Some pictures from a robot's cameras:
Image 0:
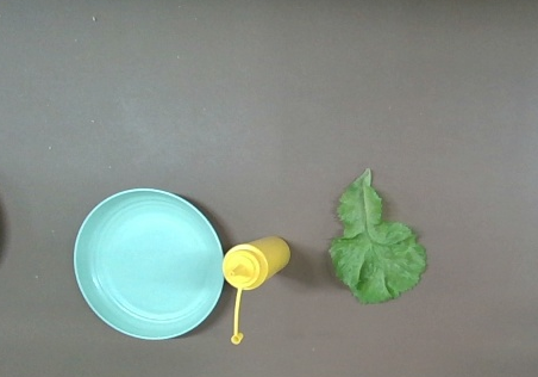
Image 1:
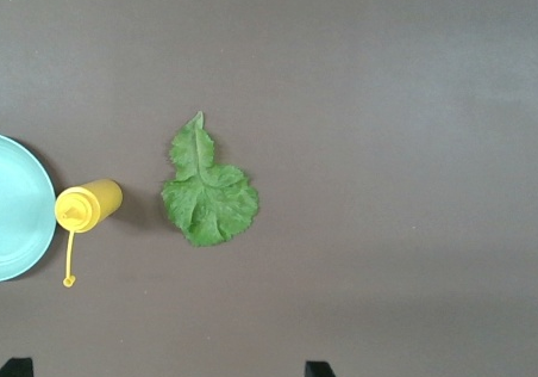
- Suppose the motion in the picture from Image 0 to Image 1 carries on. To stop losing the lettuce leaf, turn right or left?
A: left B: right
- A: left
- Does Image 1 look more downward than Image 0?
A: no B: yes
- B: yes
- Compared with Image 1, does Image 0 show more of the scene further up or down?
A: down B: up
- B: up
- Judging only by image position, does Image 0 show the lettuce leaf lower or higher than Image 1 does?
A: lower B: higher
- A: lower
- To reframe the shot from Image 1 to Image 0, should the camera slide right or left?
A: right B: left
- B: left
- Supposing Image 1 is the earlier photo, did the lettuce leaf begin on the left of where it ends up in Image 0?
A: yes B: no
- A: yes
